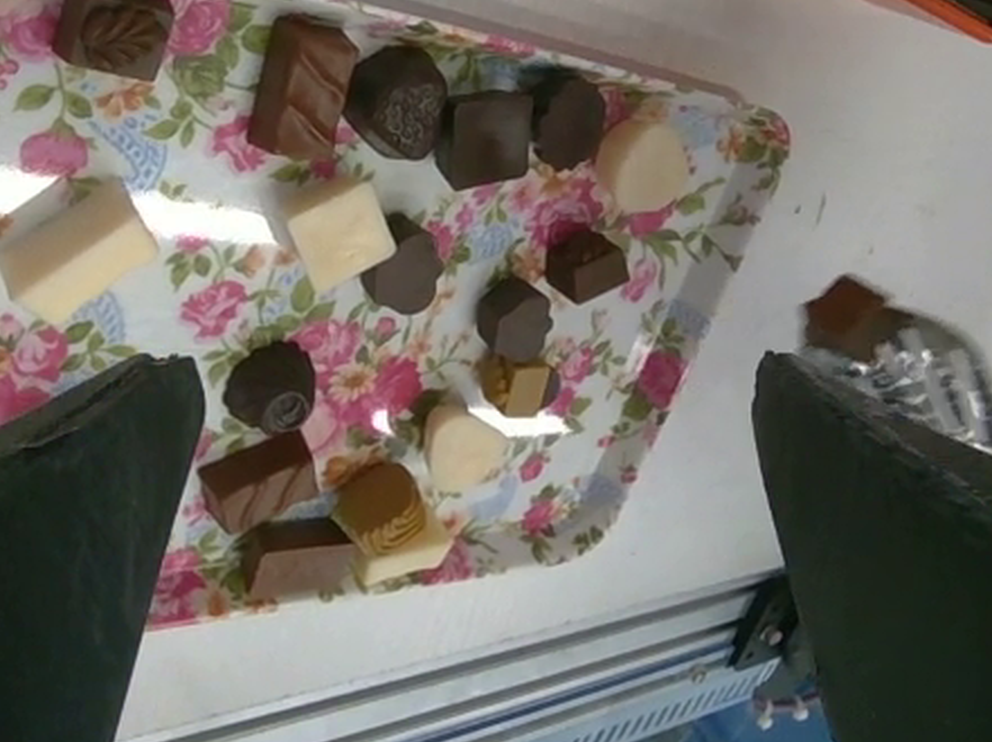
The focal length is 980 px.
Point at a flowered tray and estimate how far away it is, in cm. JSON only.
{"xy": [16, 124], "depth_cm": 23.6}
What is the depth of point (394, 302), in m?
0.303
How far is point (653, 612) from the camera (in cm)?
53.7
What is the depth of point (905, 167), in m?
0.454
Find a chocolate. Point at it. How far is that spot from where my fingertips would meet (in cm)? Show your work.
Where the fingertips would meet: at (466, 363), depth ≈ 14.9 cm
Chocolate: at (307, 52), depth ≈ 25.1 cm
Ahead = object depth - fingertip depth = 25.1 - 14.9 = 10.2 cm
Right of the fingertips ≈ -4.2 cm
Down from the fingertips ≈ -6.7 cm
Straight-line distance = sqrt(ahead^2 + right^2 + down^2) = sqrt(10.2^2 + (-4.2)^2 + (-6.7)^2) = 12.9 cm
